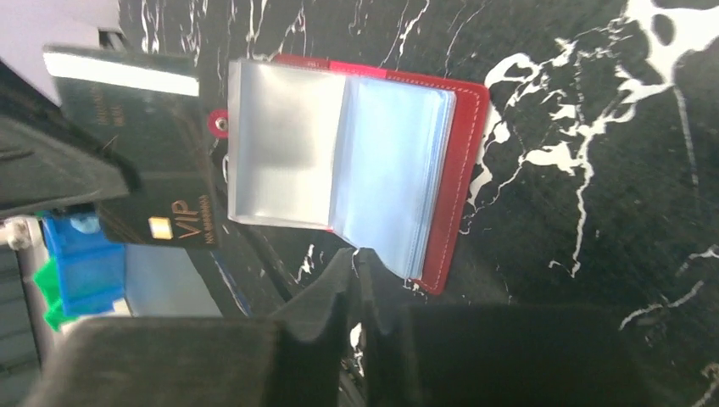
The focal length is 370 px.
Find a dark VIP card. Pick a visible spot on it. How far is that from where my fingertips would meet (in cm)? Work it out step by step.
Where the fingertips would meet: pixel (355, 254), depth ≈ 14.9 cm
Dark VIP card: pixel (128, 92), depth ≈ 13.7 cm
Forward = object depth - fingertip depth = 13.7 - 14.9 = -1.2 cm
Right of the fingertips ≈ -8.6 cm
Down from the fingertips ≈ -6.2 cm
Straight-line distance = √(forward² + right² + down²) = √((-1.2)² + (-8.6)² + (-6.2)²) = 10.7 cm
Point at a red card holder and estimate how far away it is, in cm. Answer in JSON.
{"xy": [472, 93], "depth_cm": 15.4}
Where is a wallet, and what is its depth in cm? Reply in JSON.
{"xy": [392, 186], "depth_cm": 18.8}
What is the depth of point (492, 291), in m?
0.170
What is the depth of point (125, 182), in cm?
14.8
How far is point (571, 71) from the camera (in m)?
0.132
